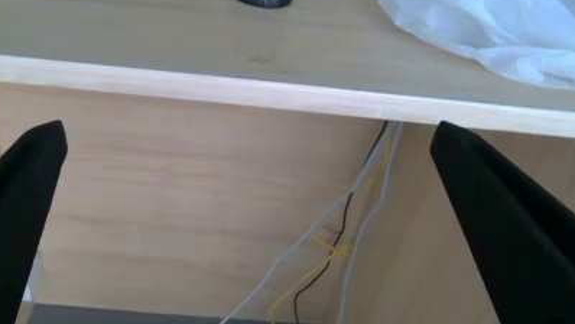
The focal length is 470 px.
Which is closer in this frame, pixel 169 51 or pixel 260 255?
pixel 169 51

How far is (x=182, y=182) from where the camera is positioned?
3.070 feet

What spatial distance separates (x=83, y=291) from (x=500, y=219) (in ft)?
3.88

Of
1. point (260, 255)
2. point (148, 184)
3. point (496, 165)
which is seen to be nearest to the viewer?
point (496, 165)

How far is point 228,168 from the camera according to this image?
3.030 feet

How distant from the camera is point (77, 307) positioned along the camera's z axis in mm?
1118

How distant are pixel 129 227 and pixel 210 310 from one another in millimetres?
329

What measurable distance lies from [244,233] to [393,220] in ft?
1.06

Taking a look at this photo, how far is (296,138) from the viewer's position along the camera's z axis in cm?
89.4

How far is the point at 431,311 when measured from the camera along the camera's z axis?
753 mm

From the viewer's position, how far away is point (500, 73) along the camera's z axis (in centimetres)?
36.7

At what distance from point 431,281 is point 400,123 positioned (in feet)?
0.87

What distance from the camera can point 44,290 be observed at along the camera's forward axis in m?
1.10

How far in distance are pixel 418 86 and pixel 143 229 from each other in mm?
801

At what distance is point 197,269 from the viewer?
1086 mm

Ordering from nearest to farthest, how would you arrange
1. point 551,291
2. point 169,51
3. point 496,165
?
point 551,291 → point 496,165 → point 169,51

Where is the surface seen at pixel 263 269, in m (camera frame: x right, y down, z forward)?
(-0.060, 0.248, 1.100)

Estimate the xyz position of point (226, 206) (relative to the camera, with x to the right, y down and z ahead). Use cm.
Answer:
(-13.2, 9.2, 98.0)

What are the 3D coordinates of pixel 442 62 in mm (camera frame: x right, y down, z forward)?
(112, -74, 369)

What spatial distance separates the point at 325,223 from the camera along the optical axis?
3.354 ft

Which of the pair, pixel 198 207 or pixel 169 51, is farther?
pixel 198 207

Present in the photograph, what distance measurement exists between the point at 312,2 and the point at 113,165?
0.61 m

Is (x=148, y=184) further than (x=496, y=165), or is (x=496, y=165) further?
(x=148, y=184)
